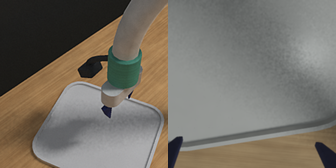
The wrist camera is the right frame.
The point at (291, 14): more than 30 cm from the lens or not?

no

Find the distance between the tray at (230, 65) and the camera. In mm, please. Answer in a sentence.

The tray at (230, 65) sits 193 mm from the camera.

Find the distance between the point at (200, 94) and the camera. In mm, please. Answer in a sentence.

The point at (200, 94) appears at a camera distance of 210 mm.

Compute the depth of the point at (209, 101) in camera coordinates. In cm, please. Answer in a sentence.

Seen from the camera, the point at (209, 101) lies at a depth of 21.6 cm.

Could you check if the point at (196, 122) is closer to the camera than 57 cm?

yes

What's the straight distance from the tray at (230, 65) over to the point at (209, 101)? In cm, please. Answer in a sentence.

The straight-line distance between the tray at (230, 65) and the point at (209, 101) is 5.5 cm.

